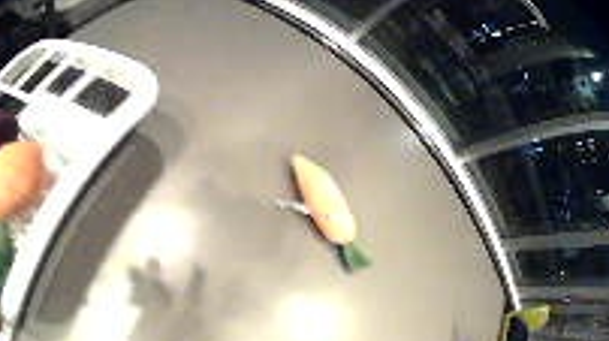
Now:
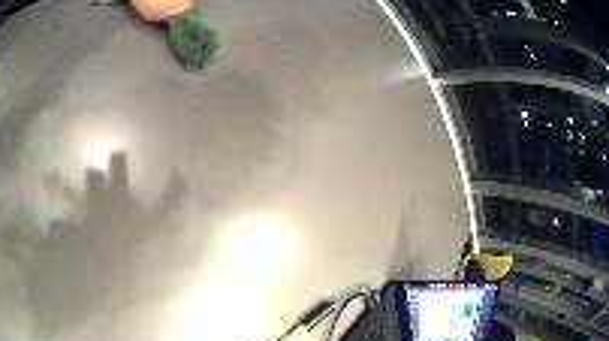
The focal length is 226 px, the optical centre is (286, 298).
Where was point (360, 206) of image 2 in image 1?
[429, 327]
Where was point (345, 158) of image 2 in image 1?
[420, 301]
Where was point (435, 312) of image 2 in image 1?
out of view
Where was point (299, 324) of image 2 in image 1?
out of view
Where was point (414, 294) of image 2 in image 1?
out of view
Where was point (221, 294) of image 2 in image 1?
out of view
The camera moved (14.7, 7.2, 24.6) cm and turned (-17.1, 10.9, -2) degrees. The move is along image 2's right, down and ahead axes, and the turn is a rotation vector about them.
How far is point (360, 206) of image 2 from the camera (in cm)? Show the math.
Same point in image 1: (429, 327)
Lens distortion: too large to triangulate
Depth ~ 36.1 cm
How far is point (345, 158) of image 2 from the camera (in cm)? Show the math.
Same point in image 1: (420, 301)
Lens distortion: too large to triangulate
Depth ~ 31.2 cm
